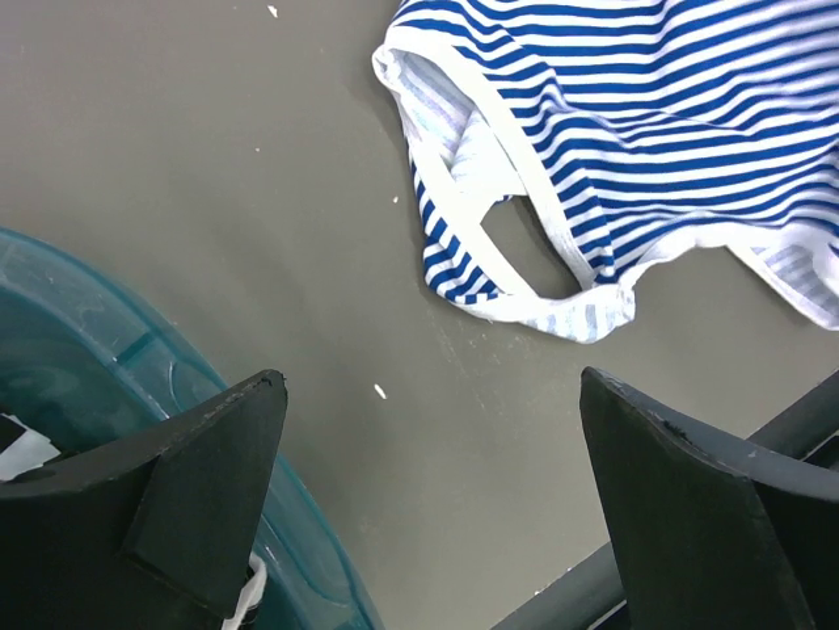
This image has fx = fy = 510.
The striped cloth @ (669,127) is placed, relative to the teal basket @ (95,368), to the right in this shot.
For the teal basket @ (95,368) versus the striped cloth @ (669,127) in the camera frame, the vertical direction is down.
